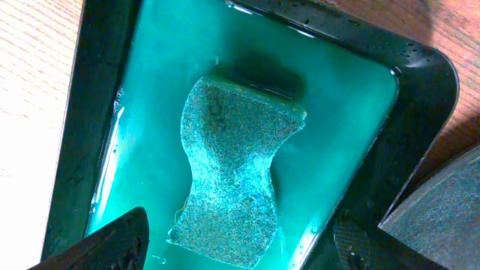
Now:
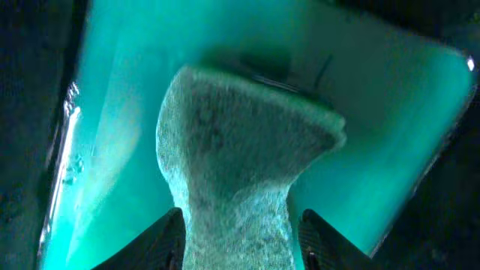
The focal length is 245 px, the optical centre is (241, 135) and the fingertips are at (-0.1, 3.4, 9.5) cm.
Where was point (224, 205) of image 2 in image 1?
[227, 169]
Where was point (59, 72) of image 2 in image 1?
[113, 81]
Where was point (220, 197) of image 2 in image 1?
[223, 163]
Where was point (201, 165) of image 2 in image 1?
[211, 142]
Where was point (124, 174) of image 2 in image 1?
[153, 147]
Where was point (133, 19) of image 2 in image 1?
[163, 43]
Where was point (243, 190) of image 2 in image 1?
[239, 159]
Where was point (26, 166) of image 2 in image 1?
[90, 145]
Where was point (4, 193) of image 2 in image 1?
[77, 162]
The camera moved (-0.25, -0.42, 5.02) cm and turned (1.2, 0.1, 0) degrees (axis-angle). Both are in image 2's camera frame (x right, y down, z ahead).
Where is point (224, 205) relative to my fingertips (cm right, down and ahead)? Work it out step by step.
Same point in image 1: (227, 169)
Lens distortion: small
Corrected for the turn = (227, 169) rotated by (-1.2, -0.1, 0) degrees = (227, 174)
Disparity in y = 174 - 205 = -31 px
Pixels from centre = 174 - 135 = 39 px
Depth = (focal length * move down - pixels from centre * move ahead) / disparity = (245 * (-0.42) - 39 * 5.02) / (-31) = (-102.9 - 195.78) / (-31) = -298.68 / (-31) = 9.6 cm
Right of the camera = (x - centre x) * depth / focal length = (224 - 241) * 9.6 / 245 = -0.7 cm
Down from the camera = (y - centre y) * depth / focal length = (205 - 135) * 9.6 / 245 = 2.7 cm
Offset = (right, down, depth) - fingertips = (-0.7, 2.7, 9.6) - (-0.1, 3.4, 9.5) = (-0.6, -0.7, 0.1) cm
Between the fingers? yes
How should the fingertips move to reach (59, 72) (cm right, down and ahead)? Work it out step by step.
Same point in image 1: (113, 81)
Lens distortion: small
Corrected for the turn = (113, 81) rotated by (-1.2, -0.1, 0) degrees = (113, 86)
Disparity in x = 113 - 59 = 54 px
Pixels from centre = 113 - 241 = -128 px
Depth = (focal length * move right - pixels from centre * move ahead) / disparity = (245 * (-0.25) - (-128) * 5.02) / 54 = (-61.25 - (-642.56)) / 54 = 581.31 / 54 = 10.8 cm
Right of the camera: about -8.2 cm
Down from the camera: about -2.8 cm
Offset = (right, down, depth) - fingertips = (-8.2, -2.8, 10.8) - (-0.1, 3.4, 9.5) = (-8.1, -6.2, 1.3) cm
Between the fingers? no
